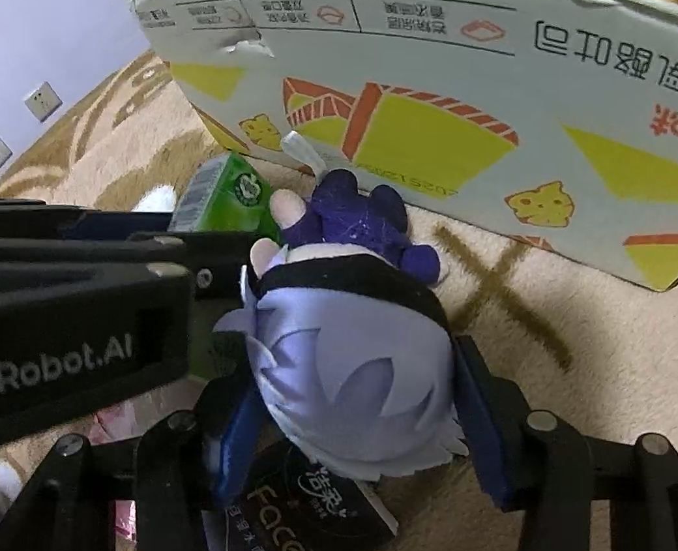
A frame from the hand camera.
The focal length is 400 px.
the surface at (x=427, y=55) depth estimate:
9cm
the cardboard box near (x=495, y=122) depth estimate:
10cm
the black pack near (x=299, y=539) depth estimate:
10cm
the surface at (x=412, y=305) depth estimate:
10cm
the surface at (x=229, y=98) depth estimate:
16cm
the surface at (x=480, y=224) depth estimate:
15cm
